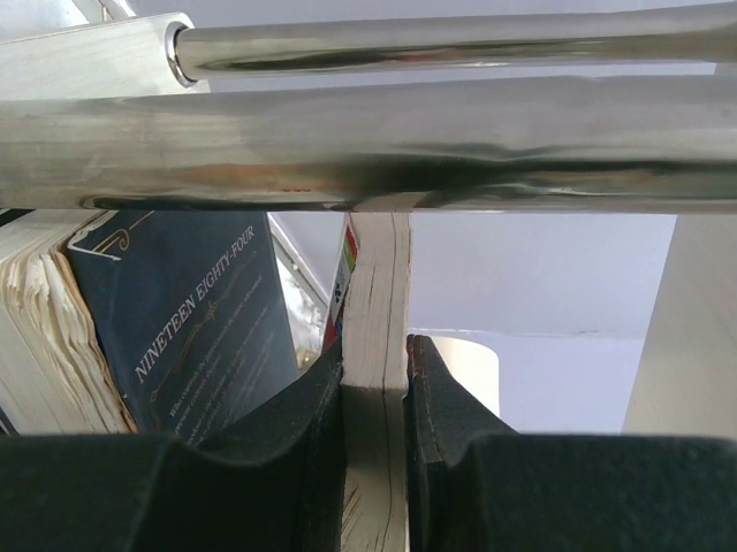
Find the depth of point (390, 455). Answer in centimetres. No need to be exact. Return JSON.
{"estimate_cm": 11}
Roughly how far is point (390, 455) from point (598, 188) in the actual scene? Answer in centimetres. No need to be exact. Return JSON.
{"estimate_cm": 7}
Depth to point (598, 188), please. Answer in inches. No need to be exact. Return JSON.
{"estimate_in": 4}
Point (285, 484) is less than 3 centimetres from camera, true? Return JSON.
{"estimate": false}
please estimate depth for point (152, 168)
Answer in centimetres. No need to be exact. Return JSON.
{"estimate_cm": 11}
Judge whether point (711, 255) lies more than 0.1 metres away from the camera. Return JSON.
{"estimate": true}
